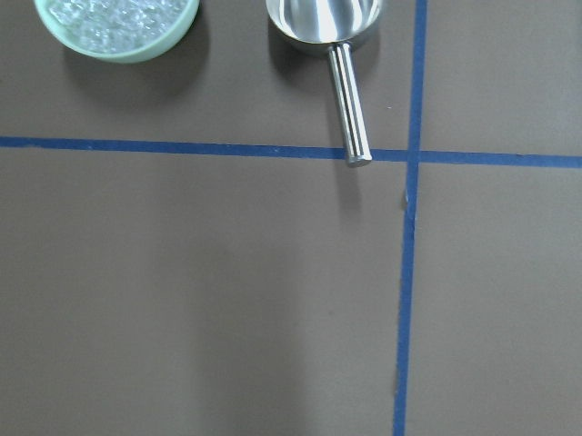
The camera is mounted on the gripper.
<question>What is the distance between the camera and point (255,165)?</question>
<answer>37.1 cm</answer>
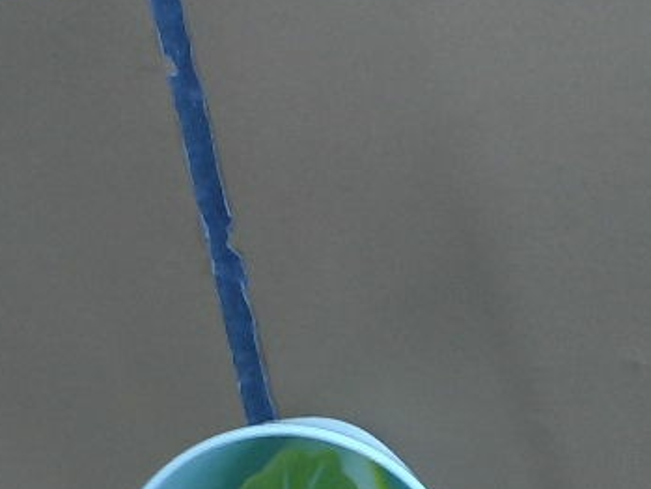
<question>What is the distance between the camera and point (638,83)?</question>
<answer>25.5 cm</answer>
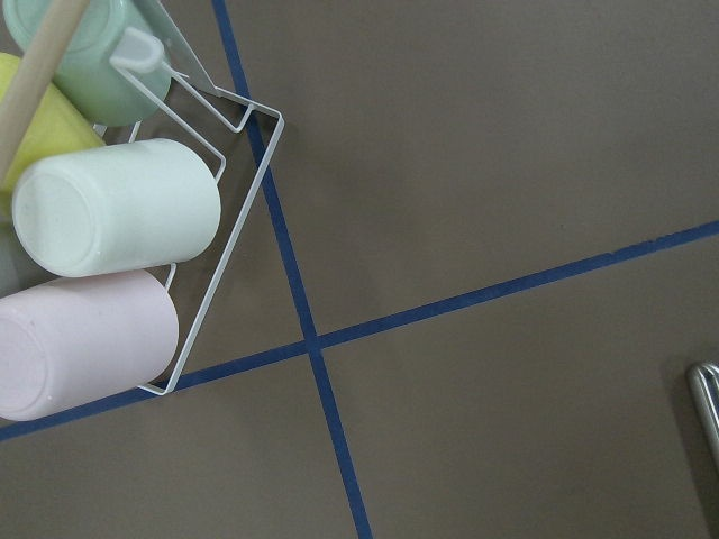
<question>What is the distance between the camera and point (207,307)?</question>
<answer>39.3 cm</answer>
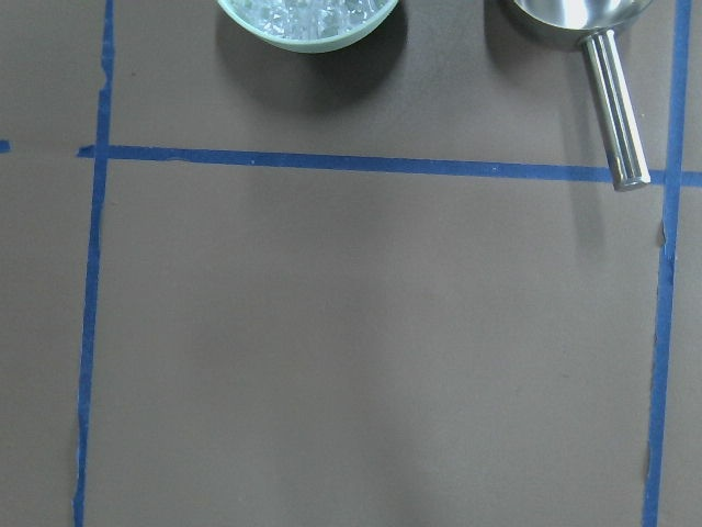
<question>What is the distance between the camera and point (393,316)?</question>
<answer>35.5 cm</answer>
